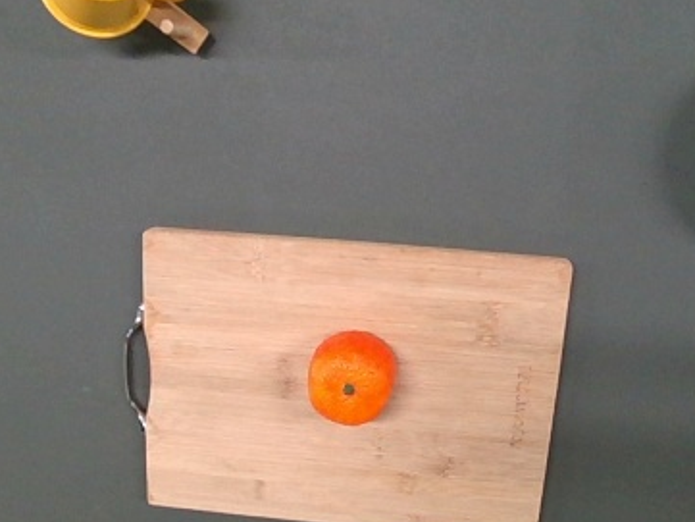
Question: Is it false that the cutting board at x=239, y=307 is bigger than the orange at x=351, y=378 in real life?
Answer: No

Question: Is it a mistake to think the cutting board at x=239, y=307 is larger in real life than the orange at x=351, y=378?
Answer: No

